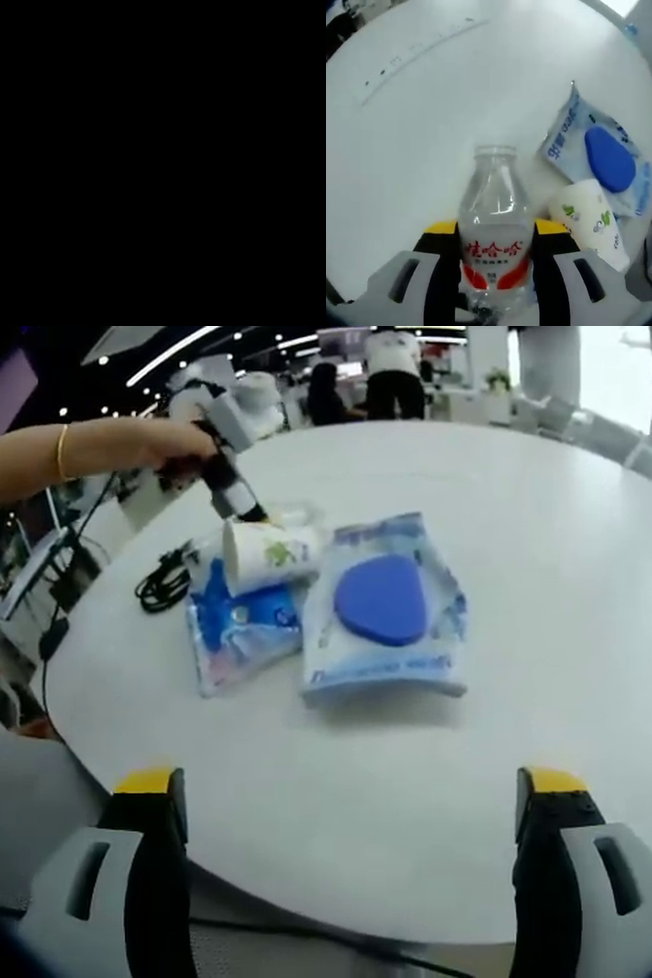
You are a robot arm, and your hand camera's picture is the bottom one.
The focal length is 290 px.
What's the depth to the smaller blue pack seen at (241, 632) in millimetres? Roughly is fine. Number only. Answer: 207
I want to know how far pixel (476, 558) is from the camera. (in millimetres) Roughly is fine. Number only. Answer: 255
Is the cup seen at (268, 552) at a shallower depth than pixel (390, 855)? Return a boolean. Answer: False
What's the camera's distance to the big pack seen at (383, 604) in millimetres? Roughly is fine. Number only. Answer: 221
